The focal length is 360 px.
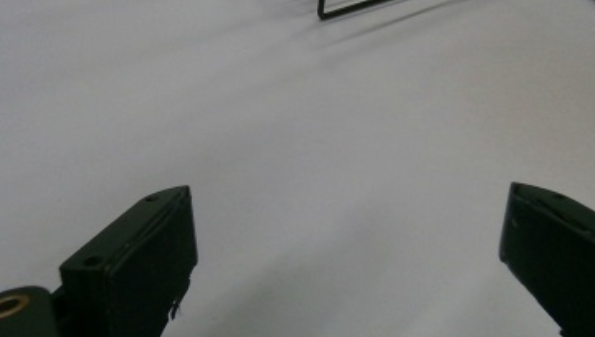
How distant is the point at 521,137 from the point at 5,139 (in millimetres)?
261

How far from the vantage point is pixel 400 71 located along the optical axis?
22.7cm

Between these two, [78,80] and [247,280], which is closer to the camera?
[247,280]

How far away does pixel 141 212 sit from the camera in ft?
0.256

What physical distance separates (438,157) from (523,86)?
0.100 m

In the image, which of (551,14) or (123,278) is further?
(551,14)

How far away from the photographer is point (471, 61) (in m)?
0.242

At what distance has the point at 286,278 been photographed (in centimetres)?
13.7

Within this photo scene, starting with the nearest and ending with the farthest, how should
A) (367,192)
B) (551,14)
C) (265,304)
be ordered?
(265,304) < (367,192) < (551,14)

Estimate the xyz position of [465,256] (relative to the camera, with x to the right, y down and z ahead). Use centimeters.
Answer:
(7.1, 3.8, 14.8)

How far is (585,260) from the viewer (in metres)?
0.065

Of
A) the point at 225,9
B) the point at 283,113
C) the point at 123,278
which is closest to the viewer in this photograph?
the point at 123,278

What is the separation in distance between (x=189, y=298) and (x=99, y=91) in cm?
12.6

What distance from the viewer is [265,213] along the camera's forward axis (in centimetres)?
15.4

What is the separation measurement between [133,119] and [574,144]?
0.241 metres

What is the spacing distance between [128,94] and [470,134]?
18.6cm

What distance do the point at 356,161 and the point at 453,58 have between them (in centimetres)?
12.4

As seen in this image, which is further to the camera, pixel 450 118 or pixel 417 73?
pixel 417 73

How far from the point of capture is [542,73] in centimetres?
24.1

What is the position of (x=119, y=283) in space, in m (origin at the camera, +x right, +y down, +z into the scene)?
(-0.030, 0.020, 0.061)

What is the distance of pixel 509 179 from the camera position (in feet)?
0.583

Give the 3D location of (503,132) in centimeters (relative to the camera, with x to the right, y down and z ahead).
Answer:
(11.7, -2.0, 19.9)

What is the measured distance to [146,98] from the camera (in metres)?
0.193
